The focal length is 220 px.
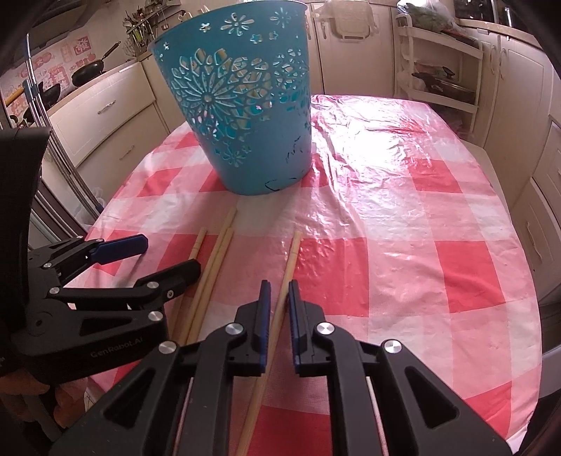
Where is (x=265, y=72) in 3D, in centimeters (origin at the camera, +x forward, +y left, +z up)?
(10.9, 0.9, 10.3)

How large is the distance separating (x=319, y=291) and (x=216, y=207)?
0.124 meters

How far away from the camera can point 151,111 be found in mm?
1095

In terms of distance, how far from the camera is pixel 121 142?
3.065ft

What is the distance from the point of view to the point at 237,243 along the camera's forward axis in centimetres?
16.4

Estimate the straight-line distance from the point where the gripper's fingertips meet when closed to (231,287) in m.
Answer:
0.035

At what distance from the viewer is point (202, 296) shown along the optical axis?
0.137 metres

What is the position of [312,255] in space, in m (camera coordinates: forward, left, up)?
(0.146, -0.022, -0.014)

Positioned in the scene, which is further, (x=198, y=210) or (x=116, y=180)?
(x=116, y=180)

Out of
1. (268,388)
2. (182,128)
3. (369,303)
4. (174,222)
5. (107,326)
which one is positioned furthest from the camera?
(182,128)

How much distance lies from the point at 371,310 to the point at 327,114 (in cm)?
28.4

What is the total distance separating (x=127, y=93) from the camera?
83.6 centimetres

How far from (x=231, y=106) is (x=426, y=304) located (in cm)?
17.7

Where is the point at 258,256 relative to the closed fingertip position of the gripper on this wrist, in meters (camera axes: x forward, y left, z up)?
(0.024, 0.017, 0.021)

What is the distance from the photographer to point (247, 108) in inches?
4.97

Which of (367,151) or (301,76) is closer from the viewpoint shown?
(301,76)

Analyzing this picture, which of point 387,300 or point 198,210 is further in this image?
point 198,210

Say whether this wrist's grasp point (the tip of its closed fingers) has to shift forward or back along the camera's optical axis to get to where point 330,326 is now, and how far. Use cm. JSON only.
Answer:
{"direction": "back", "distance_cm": 5.0}

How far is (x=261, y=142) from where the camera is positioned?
151mm

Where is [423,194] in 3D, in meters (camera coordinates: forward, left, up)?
(0.160, -0.128, 0.036)

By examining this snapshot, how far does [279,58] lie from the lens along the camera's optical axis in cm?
10.5

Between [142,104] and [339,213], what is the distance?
1.495 m

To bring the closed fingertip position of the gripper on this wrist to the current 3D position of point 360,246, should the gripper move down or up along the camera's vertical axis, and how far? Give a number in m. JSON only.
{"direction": "up", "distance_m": 0.029}

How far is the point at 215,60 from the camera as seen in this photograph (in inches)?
3.71

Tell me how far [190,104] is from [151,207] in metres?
0.143

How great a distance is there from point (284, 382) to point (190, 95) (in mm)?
188

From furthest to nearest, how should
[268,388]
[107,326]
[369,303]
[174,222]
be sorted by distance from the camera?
[174,222], [369,303], [268,388], [107,326]
